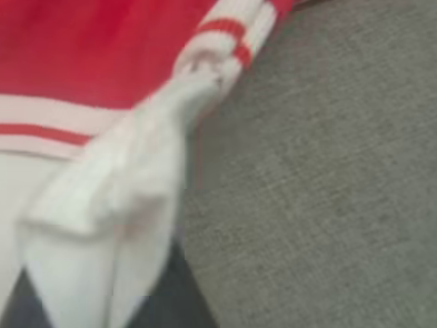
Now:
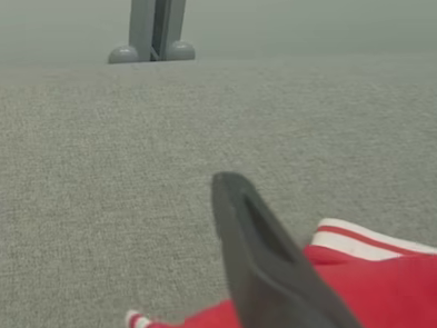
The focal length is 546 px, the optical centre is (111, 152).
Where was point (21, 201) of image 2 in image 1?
out of view
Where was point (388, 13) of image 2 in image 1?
out of view
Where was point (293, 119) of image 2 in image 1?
out of view
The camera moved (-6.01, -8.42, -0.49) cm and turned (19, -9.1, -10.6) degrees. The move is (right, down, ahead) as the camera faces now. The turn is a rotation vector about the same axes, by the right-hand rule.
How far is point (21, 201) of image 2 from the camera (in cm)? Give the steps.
Match in image 1: out of view, so can't triangulate
Depth by eye ≈ 27.3 cm
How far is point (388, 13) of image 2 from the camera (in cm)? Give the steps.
Match in image 1: out of view, so can't triangulate
Depth by eye ≈ 73.0 cm
